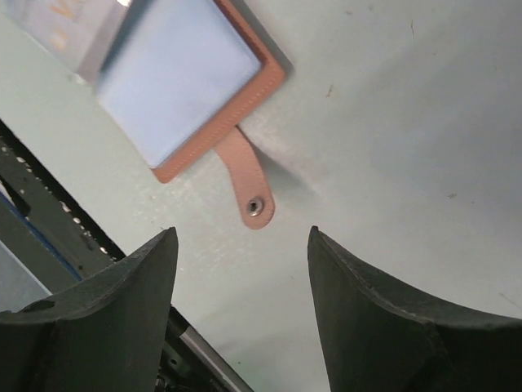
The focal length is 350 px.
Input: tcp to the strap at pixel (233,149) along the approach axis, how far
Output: 66mm.
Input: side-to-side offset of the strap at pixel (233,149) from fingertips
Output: Looks like 5mm left.
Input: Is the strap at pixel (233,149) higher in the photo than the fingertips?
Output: Yes.
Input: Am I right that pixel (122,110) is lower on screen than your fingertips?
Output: No.
